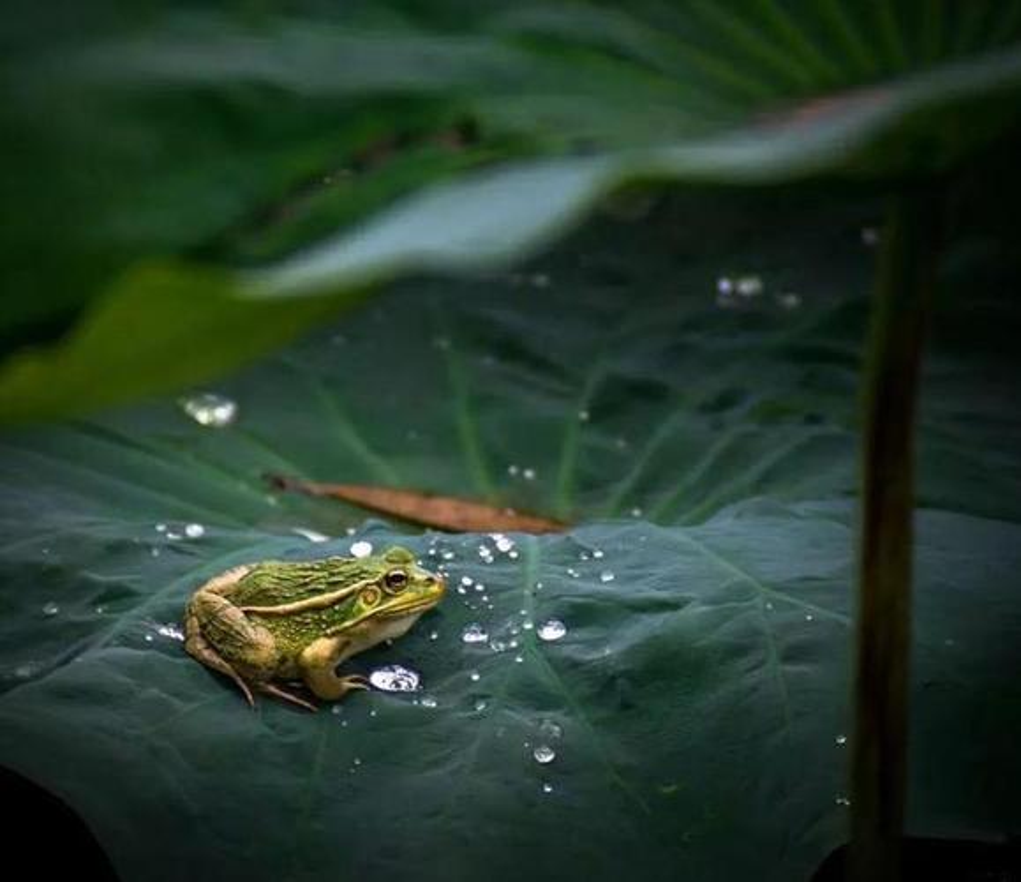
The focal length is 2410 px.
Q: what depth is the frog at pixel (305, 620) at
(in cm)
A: 58.7 cm
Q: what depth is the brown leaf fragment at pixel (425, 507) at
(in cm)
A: 62.7 cm
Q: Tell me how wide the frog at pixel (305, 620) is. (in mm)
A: 34 mm
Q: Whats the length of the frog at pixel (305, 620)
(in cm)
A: 6.4 cm
